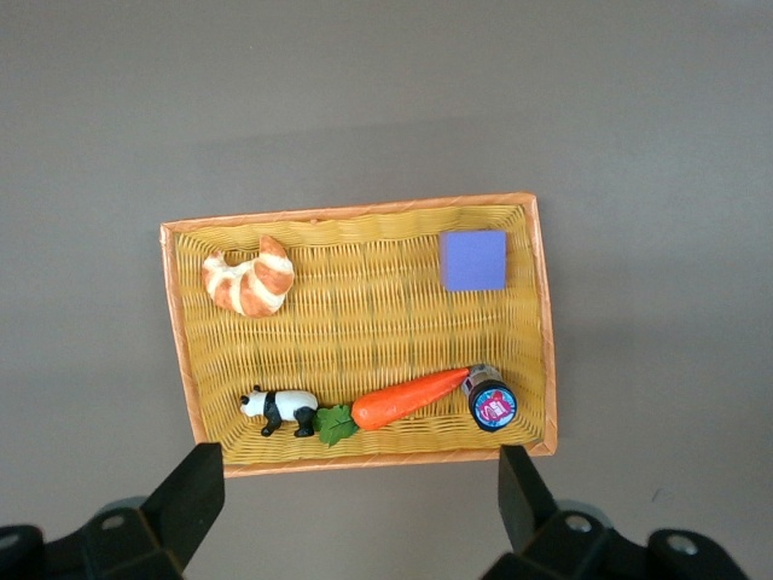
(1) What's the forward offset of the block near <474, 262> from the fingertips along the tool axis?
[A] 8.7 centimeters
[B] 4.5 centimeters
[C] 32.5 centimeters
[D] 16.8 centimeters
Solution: C
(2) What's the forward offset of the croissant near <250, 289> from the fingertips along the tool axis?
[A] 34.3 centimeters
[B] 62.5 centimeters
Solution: A
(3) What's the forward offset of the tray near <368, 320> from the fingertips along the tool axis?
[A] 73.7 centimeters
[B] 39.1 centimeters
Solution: B
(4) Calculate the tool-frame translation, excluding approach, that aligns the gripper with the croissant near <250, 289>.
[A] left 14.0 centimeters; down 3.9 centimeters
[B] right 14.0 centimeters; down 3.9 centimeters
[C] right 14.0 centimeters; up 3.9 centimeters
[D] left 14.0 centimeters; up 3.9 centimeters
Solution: D
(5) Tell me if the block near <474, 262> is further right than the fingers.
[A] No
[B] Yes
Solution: B
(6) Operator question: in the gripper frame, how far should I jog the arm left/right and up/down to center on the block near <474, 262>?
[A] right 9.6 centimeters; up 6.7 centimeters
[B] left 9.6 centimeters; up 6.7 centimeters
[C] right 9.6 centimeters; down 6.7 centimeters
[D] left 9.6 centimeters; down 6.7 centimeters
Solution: A
